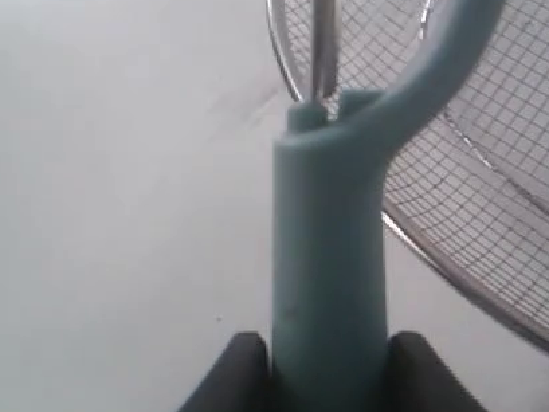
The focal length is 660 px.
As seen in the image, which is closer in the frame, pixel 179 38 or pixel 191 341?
pixel 191 341

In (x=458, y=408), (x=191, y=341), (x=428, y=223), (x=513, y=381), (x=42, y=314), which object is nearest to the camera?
(x=458, y=408)

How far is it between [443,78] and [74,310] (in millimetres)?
274

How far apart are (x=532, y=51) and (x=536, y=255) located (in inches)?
3.41

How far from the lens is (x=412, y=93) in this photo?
0.328ft

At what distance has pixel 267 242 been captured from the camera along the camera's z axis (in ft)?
0.990

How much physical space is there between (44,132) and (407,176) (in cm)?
19.9

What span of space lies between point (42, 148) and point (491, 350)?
249mm

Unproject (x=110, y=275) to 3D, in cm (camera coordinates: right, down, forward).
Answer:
(-7.9, 3.4, 33.0)

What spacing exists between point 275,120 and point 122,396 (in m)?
0.147

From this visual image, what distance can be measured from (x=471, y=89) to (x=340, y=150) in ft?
0.657

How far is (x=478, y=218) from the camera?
0.267 meters

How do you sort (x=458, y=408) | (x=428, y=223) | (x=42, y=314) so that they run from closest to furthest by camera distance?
(x=458, y=408) → (x=428, y=223) → (x=42, y=314)

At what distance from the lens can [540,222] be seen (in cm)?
25.8

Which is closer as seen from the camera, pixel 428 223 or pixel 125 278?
pixel 428 223

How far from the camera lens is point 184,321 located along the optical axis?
309 mm

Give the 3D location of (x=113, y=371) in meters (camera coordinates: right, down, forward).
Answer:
(-0.075, 0.078, 0.318)

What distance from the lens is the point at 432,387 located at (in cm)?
9.3

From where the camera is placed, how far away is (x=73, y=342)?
1.082ft

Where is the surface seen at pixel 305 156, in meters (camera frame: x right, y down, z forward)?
(0.005, -0.007, 0.099)

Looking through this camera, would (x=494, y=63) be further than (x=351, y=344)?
Yes

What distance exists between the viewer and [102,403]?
31.7cm

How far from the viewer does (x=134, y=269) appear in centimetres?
32.5
